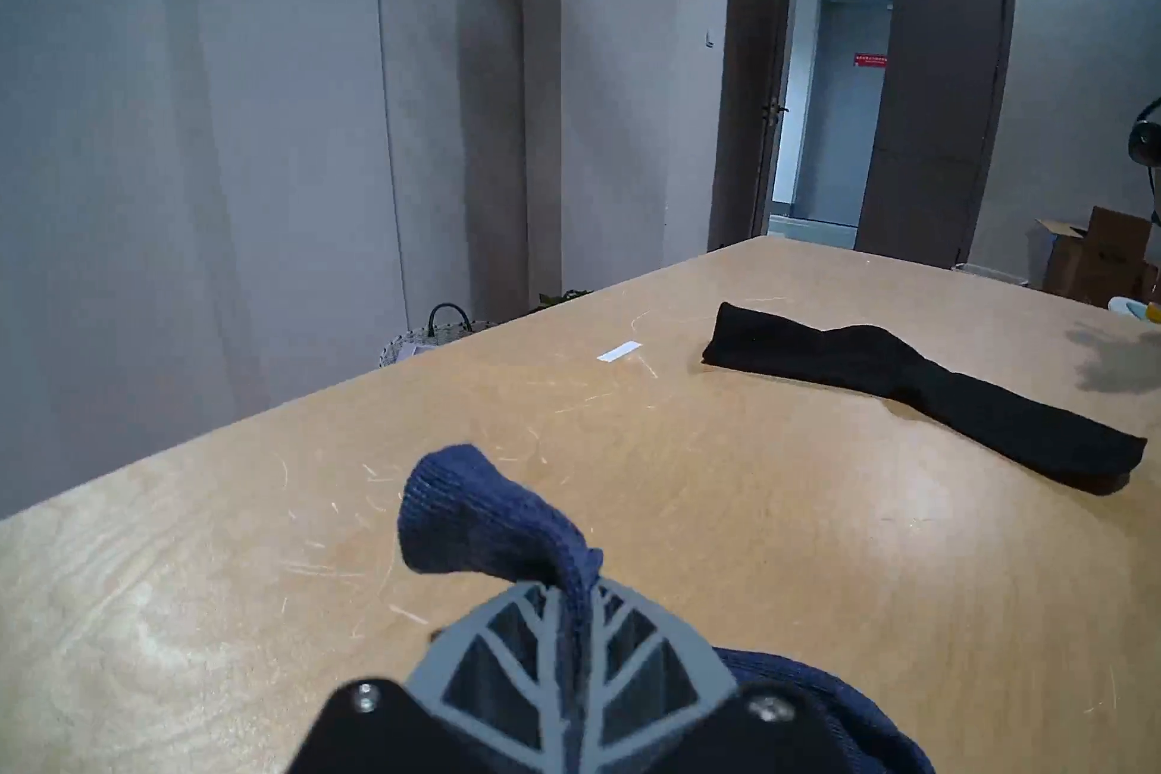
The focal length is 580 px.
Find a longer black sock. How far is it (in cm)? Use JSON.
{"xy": [1061, 445], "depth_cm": 29.3}
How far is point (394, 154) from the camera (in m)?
1.809
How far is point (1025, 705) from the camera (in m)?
0.161
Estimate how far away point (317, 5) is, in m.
1.274
